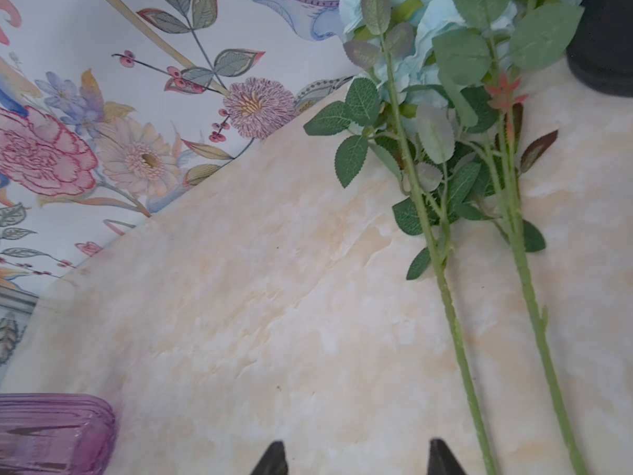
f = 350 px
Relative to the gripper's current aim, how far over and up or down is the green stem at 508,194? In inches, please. right: 3.6 / up: 1.1
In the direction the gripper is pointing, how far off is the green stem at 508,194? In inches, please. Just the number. 5.8
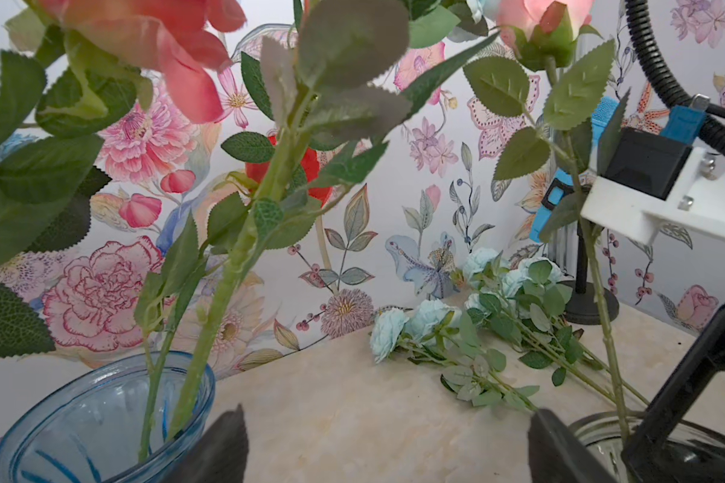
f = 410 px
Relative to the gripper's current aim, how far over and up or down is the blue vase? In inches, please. left: 6.7 / down: 5.0
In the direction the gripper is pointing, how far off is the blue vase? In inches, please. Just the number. 2.7
